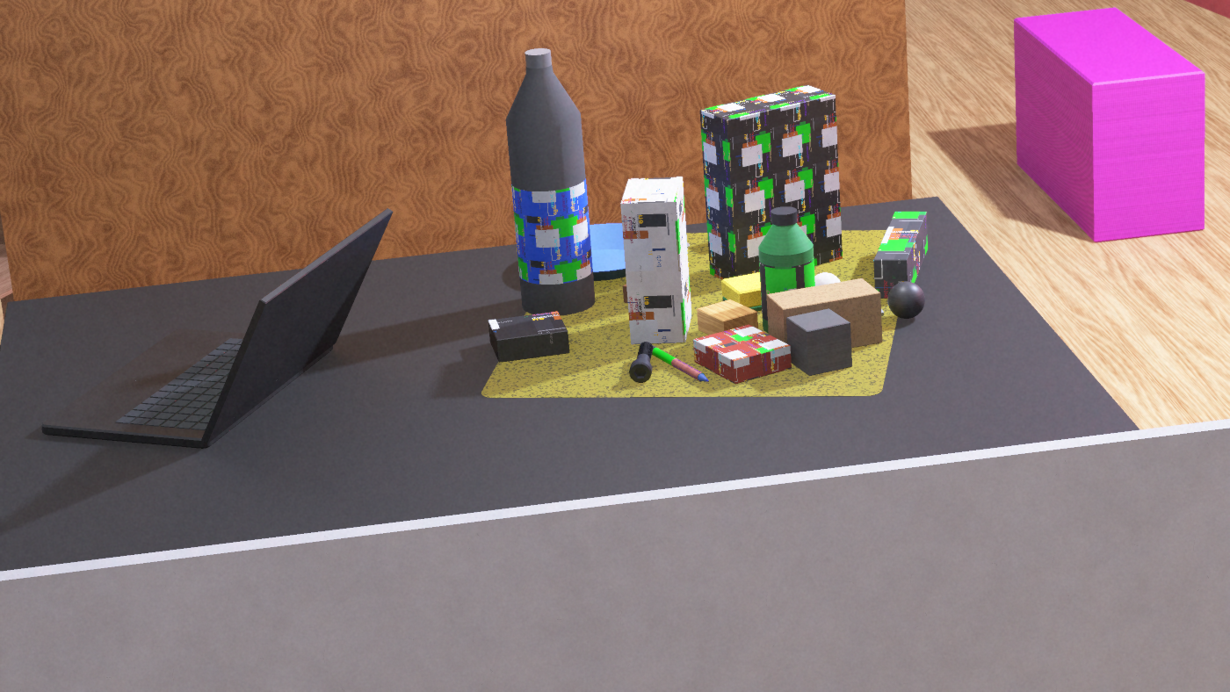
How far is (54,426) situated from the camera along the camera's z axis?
10.227 ft

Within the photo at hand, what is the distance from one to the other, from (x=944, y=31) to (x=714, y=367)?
3850 millimetres

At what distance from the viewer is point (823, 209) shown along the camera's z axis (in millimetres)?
3452

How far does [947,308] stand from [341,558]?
42.02 inches

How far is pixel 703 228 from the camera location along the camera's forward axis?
363.8 cm

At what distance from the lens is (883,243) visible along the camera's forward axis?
3.379 m

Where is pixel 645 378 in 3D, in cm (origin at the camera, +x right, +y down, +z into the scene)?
(3.3, 3.6, 314.0)

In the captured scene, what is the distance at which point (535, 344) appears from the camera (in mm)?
3236

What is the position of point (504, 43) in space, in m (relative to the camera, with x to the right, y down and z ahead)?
(-0.145, -0.398, 3.740)

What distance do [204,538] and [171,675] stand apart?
36.9 cm

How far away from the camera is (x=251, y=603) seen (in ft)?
8.079

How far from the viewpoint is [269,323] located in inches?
118.52

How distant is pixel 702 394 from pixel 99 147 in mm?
1029

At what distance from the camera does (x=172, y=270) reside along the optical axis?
3779 mm

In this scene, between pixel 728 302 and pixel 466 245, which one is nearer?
pixel 728 302

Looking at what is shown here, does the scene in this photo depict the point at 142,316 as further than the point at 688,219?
No

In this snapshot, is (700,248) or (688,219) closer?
(700,248)
